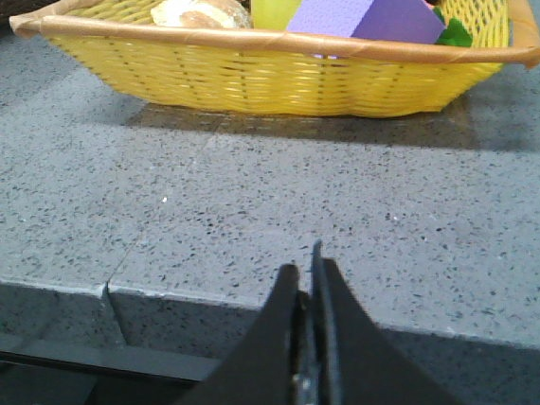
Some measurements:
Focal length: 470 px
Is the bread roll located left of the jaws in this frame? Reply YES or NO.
YES
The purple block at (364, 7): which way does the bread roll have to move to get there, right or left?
right
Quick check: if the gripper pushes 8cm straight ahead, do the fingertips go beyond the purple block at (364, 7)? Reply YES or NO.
NO
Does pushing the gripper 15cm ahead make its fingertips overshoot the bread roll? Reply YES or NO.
NO
